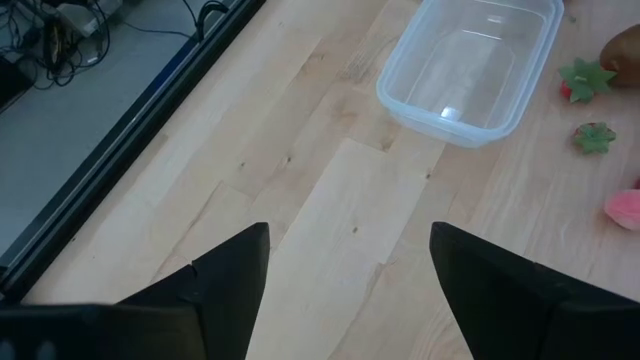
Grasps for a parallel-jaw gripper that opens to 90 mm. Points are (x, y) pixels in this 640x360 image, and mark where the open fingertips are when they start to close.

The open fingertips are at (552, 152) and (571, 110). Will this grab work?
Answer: No

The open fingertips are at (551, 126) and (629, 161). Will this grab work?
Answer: Yes

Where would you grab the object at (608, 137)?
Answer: [[563, 125], [617, 161]]

